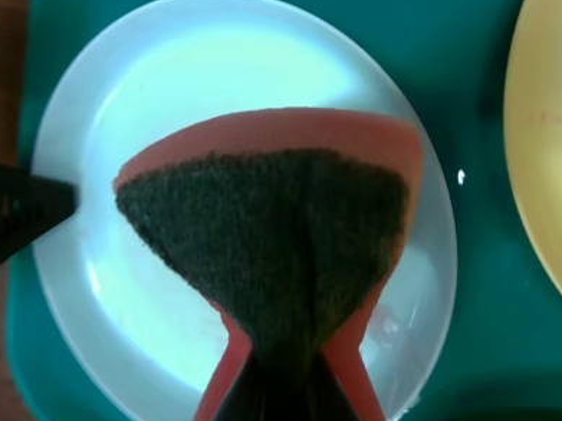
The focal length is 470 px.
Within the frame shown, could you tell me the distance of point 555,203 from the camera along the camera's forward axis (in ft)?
0.451

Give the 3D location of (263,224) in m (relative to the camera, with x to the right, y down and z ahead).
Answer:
(-0.003, 0.002, 0.074)

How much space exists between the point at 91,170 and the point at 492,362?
0.190 m

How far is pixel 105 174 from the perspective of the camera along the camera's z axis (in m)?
0.220

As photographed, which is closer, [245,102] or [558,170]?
[558,170]

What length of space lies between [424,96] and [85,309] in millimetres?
185

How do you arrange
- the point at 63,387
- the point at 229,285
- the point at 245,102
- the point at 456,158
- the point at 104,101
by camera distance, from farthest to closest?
the point at 63,387
the point at 104,101
the point at 245,102
the point at 456,158
the point at 229,285

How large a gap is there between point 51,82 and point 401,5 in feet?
0.523

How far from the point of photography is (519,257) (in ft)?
0.514

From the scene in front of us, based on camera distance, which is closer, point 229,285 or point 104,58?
point 229,285

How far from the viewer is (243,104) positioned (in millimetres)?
185

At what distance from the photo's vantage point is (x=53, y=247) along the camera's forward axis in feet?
0.748

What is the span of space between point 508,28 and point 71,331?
0.744ft

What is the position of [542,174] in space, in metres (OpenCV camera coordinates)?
(0.077, -0.011, 0.136)

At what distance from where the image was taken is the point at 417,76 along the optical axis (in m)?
0.161

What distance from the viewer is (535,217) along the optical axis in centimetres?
13.5

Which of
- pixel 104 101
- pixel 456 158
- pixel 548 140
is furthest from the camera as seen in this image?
pixel 104 101

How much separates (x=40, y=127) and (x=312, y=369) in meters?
0.193

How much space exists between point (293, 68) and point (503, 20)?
7.2 centimetres

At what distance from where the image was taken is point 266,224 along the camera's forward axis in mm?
74

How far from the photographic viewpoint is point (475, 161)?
0.518ft

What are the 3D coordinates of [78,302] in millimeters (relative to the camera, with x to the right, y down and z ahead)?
(-100, 45, 231)

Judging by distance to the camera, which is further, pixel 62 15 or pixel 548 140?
pixel 62 15
